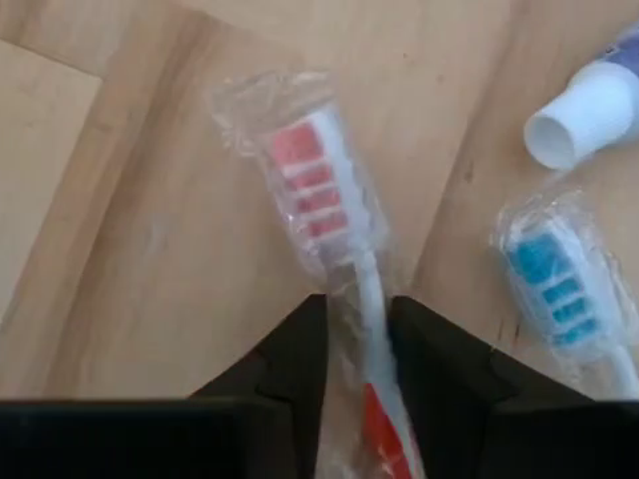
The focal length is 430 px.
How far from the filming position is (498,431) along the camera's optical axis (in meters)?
0.054

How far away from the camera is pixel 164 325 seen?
0.336ft

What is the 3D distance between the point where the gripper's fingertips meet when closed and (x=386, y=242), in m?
0.020

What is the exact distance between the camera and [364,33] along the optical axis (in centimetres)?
11.2

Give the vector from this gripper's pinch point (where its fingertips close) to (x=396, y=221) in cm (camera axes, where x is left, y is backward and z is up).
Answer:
(-0.9, -0.1, 2.5)

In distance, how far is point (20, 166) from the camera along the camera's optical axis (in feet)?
0.337

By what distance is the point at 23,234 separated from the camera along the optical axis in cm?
10.2

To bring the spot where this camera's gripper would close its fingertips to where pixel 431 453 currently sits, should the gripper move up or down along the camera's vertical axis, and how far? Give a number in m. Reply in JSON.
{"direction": "down", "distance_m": 0.019}

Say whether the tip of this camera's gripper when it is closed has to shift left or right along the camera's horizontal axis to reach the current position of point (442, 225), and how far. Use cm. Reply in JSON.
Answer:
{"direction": "right", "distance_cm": 2.1}

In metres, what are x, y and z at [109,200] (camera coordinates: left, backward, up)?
(0.051, -0.104, 0.009)

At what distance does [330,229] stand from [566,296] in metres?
0.058

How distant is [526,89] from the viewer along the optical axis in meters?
0.115

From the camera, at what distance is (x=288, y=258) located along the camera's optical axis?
4.10 inches

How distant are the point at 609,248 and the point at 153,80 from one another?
127mm

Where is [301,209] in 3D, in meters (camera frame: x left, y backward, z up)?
(0.004, -0.101, 0.007)

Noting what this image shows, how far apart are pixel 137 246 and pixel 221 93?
0.140ft

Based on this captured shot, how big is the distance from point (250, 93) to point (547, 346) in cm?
10.1

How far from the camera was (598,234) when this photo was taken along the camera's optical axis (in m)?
0.116

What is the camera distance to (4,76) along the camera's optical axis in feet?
0.338

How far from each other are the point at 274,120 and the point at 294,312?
0.046 m

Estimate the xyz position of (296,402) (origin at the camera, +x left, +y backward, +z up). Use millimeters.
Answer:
(3, -62, -23)
